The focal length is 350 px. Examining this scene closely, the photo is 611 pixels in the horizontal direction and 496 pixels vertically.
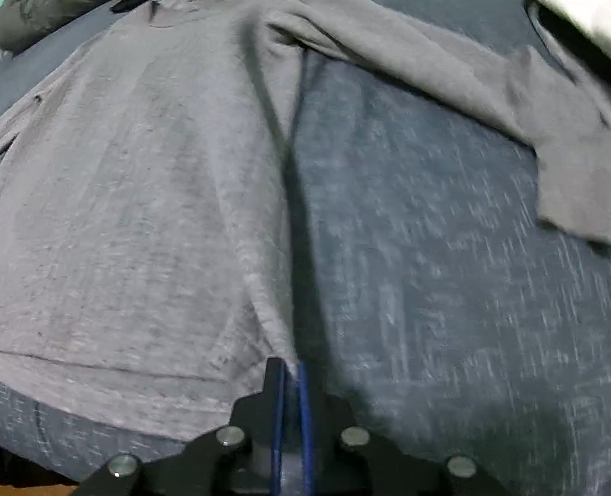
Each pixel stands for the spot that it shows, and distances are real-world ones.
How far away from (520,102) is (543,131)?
0.100ft

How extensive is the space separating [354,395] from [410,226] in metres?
0.099

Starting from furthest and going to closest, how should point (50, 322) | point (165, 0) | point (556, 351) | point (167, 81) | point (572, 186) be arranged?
point (165, 0) → point (167, 81) → point (50, 322) → point (572, 186) → point (556, 351)

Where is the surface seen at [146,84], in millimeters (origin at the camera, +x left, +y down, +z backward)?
(185, -200, -346)

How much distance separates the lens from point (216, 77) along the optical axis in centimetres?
28.7

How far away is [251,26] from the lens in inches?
13.22

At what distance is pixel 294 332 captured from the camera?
0.170 metres

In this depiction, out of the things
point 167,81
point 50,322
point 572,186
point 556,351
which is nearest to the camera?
point 556,351

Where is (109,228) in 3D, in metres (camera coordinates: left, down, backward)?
(0.149, -0.018, -0.235)

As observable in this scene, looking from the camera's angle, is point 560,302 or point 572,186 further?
point 572,186

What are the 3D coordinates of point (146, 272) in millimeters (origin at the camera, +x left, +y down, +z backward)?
(102, 14, -205)

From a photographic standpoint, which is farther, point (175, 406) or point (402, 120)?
point (402, 120)

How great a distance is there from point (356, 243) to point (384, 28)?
0.720 feet

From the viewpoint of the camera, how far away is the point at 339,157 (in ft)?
0.754

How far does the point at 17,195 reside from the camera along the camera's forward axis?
299mm

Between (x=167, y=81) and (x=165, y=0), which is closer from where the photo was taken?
(x=167, y=81)

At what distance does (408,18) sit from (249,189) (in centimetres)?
26.0

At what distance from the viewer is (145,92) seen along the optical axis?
0.336 m

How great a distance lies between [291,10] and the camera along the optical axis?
0.313m

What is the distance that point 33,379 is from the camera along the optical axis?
17.7 cm

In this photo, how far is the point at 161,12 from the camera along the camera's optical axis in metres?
0.469

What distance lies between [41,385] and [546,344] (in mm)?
313

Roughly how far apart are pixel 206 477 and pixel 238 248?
0.447ft
